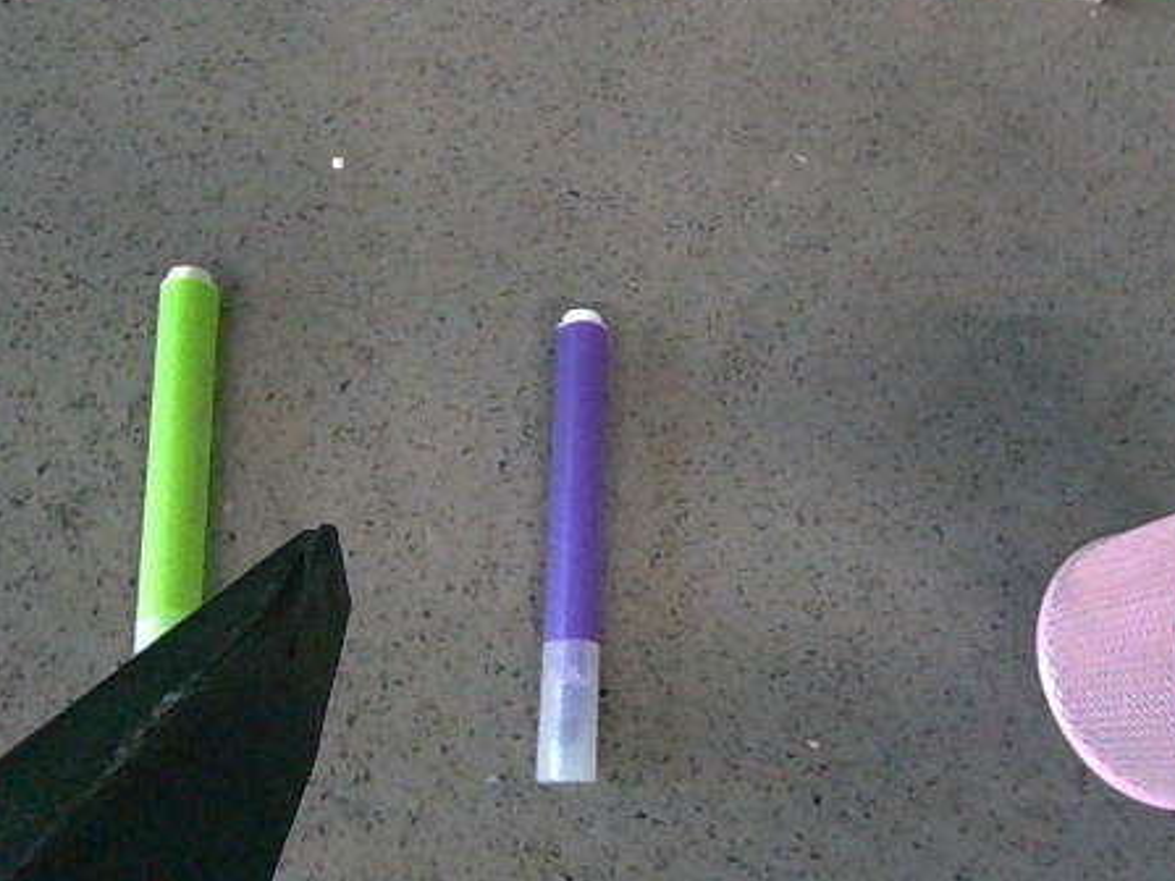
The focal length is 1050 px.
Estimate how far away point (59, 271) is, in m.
0.298
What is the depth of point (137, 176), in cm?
31.5
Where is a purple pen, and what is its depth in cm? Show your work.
Location: (567, 745)
Edge pixels: (566, 783), (579, 311)
Apparent size = √((579 − 566)² + (783 − 311)²) = 472 px
Actual size ≈ 13.1 cm
Depth = focal length × actual size / apparent size = 1050 × 13.1 / 472 = 29.1 cm
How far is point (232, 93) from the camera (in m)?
0.334
